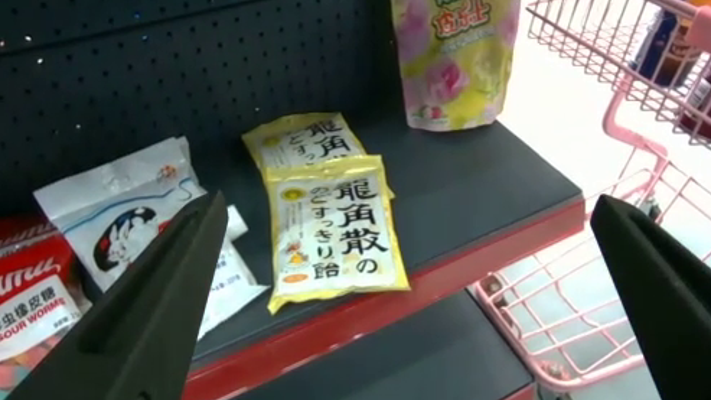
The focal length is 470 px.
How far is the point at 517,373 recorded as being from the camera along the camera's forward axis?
776 mm

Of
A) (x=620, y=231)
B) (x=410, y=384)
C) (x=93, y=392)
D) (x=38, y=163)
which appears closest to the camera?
(x=93, y=392)

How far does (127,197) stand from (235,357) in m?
0.197

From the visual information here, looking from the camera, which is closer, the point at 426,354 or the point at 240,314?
the point at 240,314

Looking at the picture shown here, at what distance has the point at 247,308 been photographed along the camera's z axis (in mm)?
432

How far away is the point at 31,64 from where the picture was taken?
47.6cm

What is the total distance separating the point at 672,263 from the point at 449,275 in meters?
0.392

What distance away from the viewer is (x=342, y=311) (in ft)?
1.430

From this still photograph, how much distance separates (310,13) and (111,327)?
0.537 meters

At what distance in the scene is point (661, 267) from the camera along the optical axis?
94mm

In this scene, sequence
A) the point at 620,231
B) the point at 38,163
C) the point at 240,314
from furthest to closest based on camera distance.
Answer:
1. the point at 38,163
2. the point at 240,314
3. the point at 620,231

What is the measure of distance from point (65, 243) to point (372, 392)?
0.511 m

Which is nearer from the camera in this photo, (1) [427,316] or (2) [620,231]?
(2) [620,231]

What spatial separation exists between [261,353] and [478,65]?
0.422 meters

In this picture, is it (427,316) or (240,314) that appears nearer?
(240,314)

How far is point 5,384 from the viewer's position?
37.5 centimetres

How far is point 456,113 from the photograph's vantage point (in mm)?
604

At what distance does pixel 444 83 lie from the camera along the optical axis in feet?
1.934

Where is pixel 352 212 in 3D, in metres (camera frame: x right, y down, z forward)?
(-0.003, 0.014, 0.489)

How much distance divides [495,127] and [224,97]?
13.69 inches

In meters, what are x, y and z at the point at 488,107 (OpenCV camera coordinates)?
(0.172, -0.119, 0.614)

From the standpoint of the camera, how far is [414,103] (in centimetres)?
61.2

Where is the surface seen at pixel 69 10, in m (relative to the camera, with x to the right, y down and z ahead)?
(-0.267, -0.176, 0.466)
